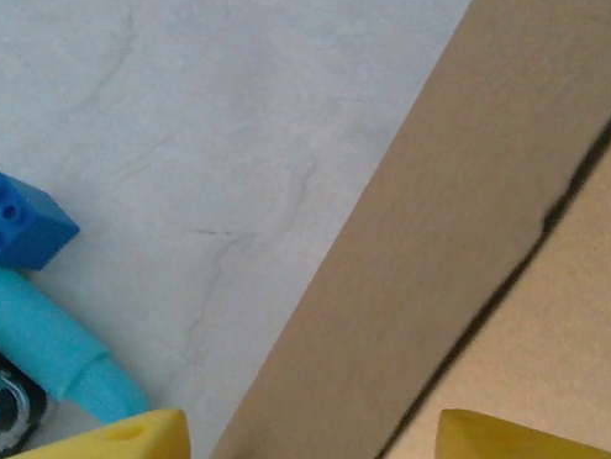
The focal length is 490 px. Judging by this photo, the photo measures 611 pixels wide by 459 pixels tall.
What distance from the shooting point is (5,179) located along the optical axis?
0.23 metres

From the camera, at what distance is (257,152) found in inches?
10.45

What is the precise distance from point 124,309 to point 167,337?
0.093ft

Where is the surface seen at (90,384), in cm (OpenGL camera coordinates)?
(-10.0, -7.2, -22.3)

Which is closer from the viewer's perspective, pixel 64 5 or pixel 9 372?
pixel 9 372

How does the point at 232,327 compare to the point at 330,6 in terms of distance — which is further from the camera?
the point at 330,6

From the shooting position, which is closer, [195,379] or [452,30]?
[195,379]

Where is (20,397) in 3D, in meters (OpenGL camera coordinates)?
(-0.128, -0.075, -0.213)

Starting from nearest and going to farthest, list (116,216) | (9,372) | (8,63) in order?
(9,372) < (116,216) < (8,63)

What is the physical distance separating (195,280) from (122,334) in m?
0.05

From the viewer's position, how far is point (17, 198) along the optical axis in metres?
0.23

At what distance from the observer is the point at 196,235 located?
259 millimetres

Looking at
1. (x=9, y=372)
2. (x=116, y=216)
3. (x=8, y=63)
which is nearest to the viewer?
(x=9, y=372)

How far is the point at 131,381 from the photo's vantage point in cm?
23.5

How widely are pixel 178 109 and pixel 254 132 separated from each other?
46 millimetres

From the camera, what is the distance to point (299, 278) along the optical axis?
0.821ft

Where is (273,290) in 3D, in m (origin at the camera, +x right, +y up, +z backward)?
(-0.016, -0.032, -0.250)

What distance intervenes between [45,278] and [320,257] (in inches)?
5.88

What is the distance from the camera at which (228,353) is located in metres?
0.24

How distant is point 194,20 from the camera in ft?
0.93

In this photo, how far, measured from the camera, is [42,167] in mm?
274

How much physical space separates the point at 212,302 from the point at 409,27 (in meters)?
0.18

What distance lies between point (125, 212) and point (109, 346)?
72mm
